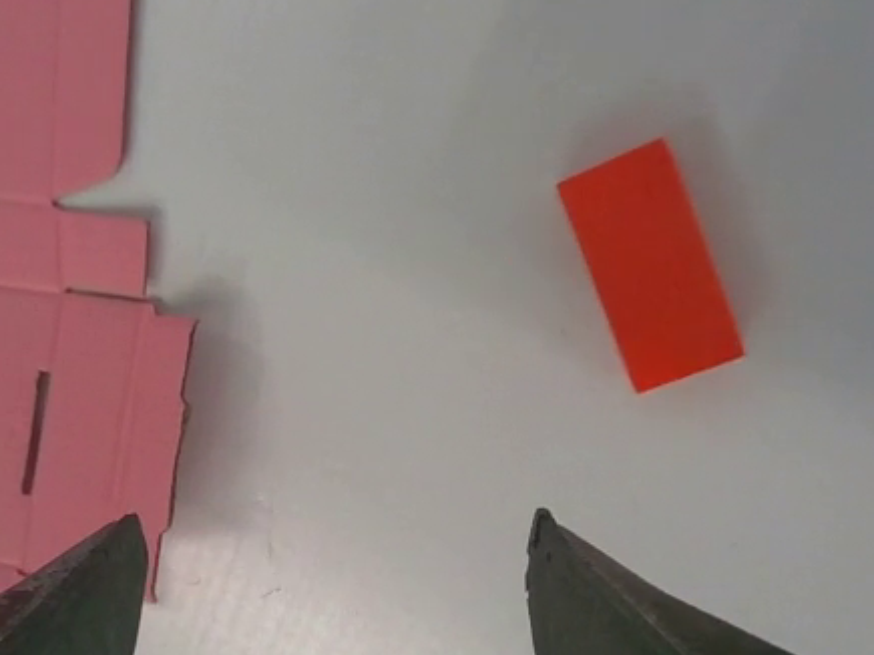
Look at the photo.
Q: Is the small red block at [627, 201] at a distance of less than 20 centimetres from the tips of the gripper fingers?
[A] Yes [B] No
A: A
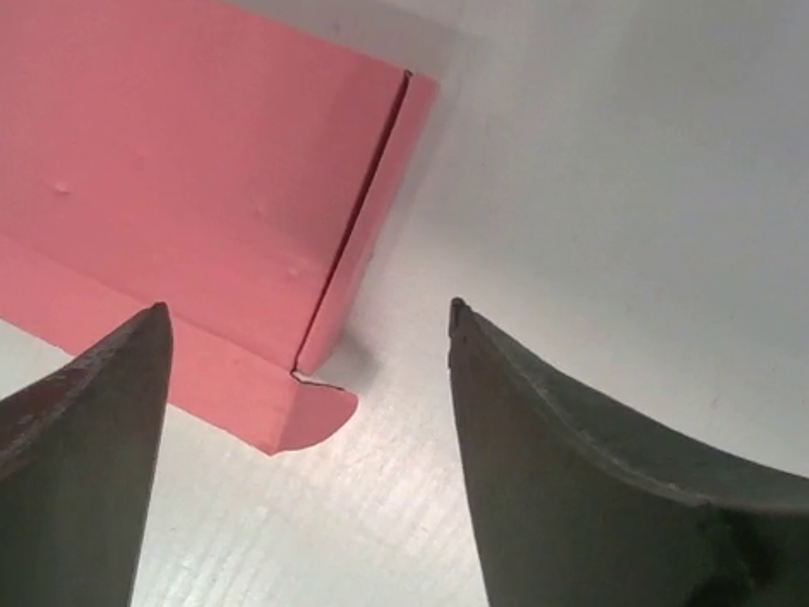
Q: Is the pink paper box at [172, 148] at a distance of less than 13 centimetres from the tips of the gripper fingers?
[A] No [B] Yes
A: B
